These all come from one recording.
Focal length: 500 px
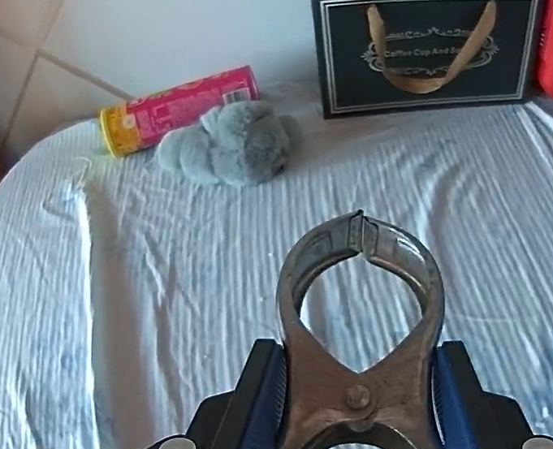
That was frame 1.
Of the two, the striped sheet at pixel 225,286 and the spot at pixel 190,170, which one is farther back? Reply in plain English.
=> That would be the spot at pixel 190,170.
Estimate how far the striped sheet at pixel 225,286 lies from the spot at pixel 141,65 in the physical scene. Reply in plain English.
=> Around 0.398 m, point to point.
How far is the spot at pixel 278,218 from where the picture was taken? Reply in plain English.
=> The spot at pixel 278,218 sits about 0.541 m away.
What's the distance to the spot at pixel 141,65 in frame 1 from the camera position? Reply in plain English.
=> The camera is 0.709 m from the spot at pixel 141,65 in frame 1.
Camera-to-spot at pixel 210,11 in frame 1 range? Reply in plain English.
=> Roughly 0.649 m from the viewpoint.
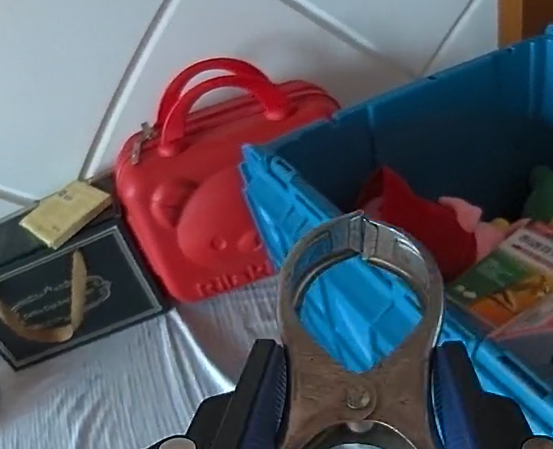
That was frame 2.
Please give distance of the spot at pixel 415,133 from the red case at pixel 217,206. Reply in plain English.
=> Looks like 0.247 m.
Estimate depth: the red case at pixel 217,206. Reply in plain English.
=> I'd say 0.592 m.
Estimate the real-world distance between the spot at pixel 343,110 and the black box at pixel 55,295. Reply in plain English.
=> Around 0.455 m, point to point.
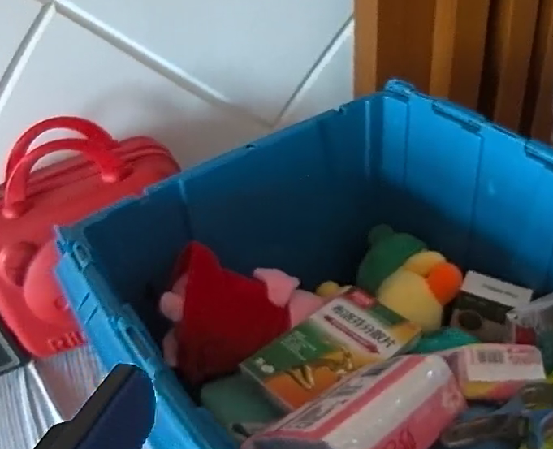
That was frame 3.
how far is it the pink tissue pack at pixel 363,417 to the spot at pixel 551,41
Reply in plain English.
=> approx 0.877 m
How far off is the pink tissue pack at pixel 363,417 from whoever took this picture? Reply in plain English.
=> 0.274 m from the camera.
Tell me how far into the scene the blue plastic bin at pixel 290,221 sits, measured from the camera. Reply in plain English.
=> Somewhere near 0.543 m.
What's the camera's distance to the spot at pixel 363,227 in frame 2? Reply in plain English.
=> Close to 0.144 m.
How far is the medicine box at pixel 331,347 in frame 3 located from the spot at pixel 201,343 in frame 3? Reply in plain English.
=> 0.110 m or so.
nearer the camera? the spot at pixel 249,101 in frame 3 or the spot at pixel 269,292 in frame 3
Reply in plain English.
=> The spot at pixel 269,292 in frame 3 is the nearer one.
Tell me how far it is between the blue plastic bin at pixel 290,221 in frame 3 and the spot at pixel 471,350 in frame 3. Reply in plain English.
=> 0.260 m
